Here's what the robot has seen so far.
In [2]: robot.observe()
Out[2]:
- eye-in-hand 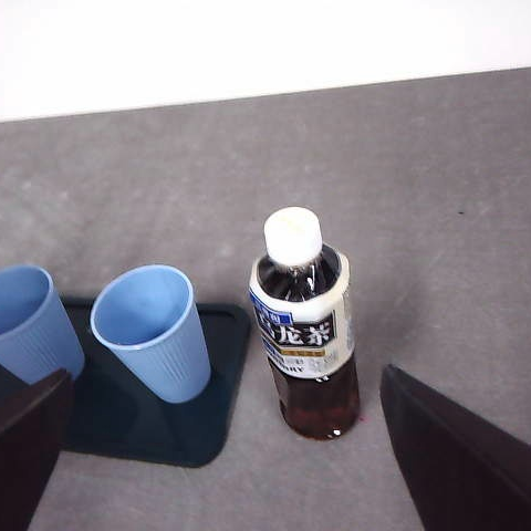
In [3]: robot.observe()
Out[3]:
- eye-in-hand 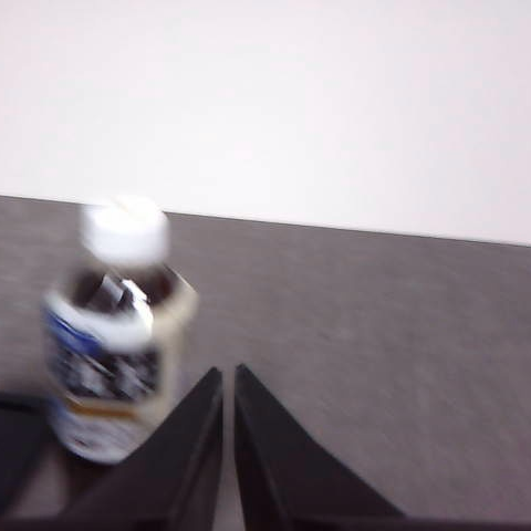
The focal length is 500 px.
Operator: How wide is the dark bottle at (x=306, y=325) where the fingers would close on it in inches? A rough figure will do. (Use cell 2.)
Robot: 2 inches
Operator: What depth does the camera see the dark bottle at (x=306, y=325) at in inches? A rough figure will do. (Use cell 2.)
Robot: It's roughly 11 inches from the lens.
